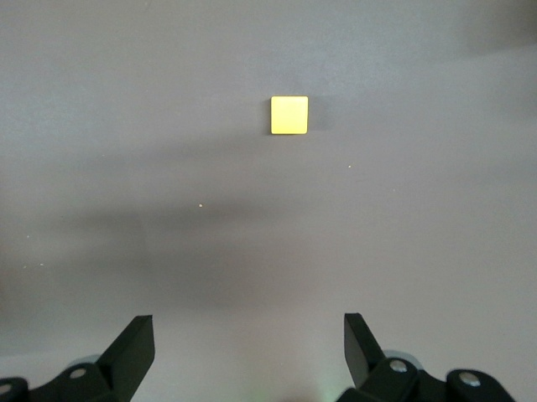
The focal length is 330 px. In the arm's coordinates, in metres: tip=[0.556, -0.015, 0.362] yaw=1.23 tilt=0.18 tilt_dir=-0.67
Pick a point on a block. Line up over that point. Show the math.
Block: pixel (289, 115)
Spot straight below the gripper: (274, 175)
Offset right in the image ≈ 0.023 m
Offset up in the image ≈ 0.093 m
Image right, in the arm's axes = (cos(yaw), sin(yaw)) = (cos(1.23), sin(1.23)) = (0.334, 0.942)
Image up, in the arm's axes = (-sin(yaw), cos(yaw)) = (-0.942, 0.334)
Move = offset right · image right + offset up · image up = 0.023 · (0.334, 0.942) + 0.093 · (-0.942, 0.334) = (-0.080, 0.053) m
Target = tip + move = (0.556, -0.015) + (-0.080, 0.053) = (0.476, 0.038) m
Distance to move = √((-0.080)² + 0.053²) = 0.096 m
Lined up already (within 0.02 m)? 0.096 ≥ 0.02, so no
